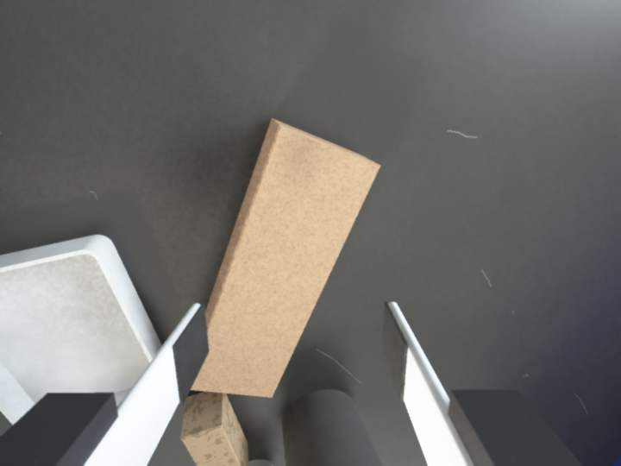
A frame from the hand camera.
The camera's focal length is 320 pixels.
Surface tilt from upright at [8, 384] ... 0 degrees
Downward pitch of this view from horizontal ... 63 degrees
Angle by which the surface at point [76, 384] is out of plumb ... 90 degrees
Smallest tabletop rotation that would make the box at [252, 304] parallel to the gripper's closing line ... 67 degrees
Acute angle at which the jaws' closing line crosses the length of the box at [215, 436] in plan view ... 80 degrees
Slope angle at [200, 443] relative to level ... 0 degrees
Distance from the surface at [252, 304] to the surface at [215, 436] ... 0.094 m
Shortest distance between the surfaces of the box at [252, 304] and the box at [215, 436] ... 0.024 m
